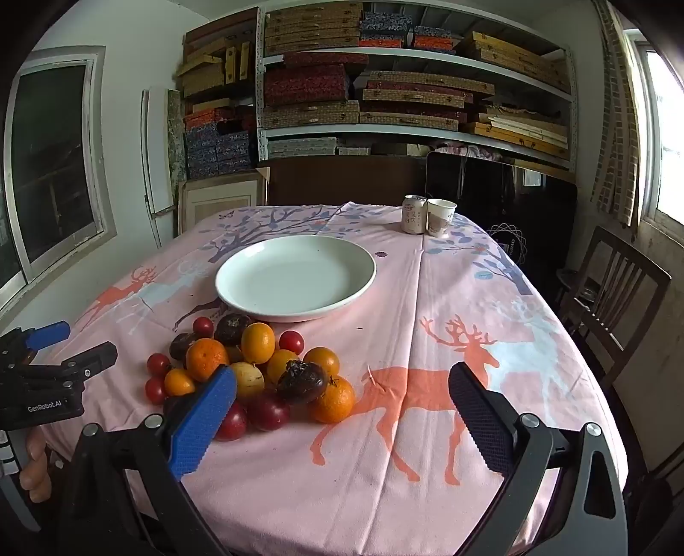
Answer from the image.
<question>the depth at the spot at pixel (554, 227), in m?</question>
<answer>The spot at pixel (554, 227) sits about 1.12 m away.</answer>
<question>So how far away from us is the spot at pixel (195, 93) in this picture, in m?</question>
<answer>The spot at pixel (195, 93) sits about 1.14 m away.</answer>
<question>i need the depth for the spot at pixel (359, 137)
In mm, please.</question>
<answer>Approximately 1338 mm.</answer>
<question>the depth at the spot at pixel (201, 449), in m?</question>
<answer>The spot at pixel (201, 449) sits about 0.07 m away.</answer>
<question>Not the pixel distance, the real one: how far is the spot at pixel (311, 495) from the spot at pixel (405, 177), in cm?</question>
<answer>Estimated: 140 cm.</answer>
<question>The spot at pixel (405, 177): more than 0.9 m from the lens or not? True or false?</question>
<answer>True.</answer>
